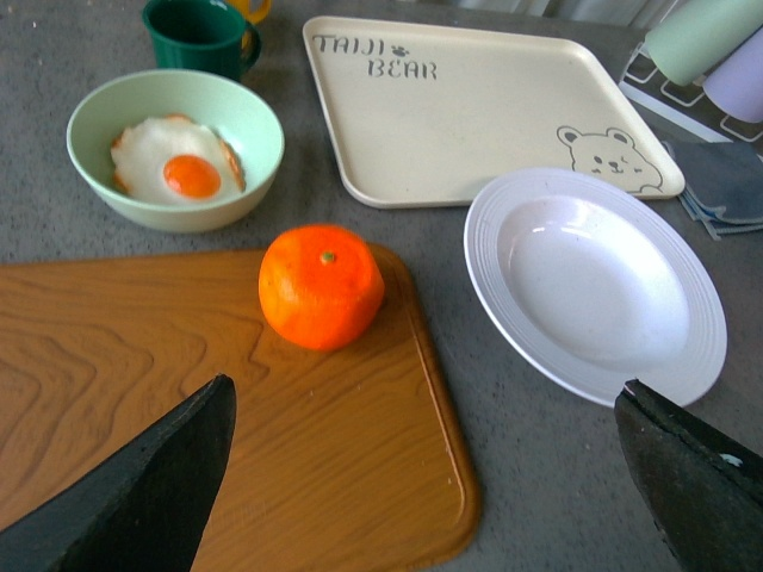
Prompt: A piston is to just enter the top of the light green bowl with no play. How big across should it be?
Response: 12.5 centimetres.

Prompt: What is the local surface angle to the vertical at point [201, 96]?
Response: 21°.

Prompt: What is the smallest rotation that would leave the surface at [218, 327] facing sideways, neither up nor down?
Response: 90°.

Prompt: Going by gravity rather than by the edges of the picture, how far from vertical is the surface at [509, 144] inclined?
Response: 90°.

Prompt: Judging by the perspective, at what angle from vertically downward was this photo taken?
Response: 36°.

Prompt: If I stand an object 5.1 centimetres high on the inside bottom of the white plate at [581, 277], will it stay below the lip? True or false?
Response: False.

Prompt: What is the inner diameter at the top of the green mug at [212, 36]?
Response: 6.1 centimetres.

